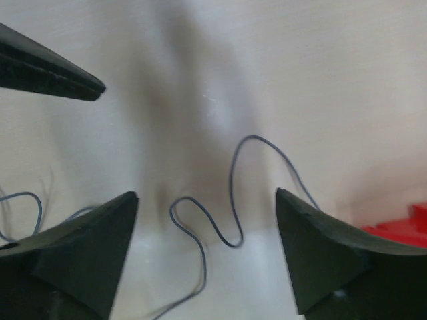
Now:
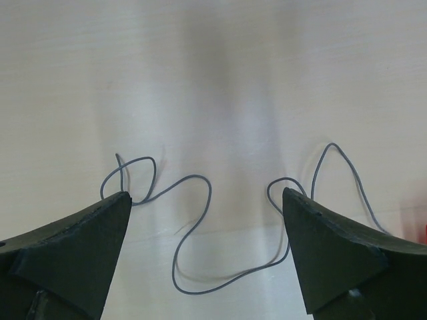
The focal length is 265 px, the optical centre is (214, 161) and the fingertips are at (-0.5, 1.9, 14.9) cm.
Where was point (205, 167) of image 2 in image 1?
[108, 191]
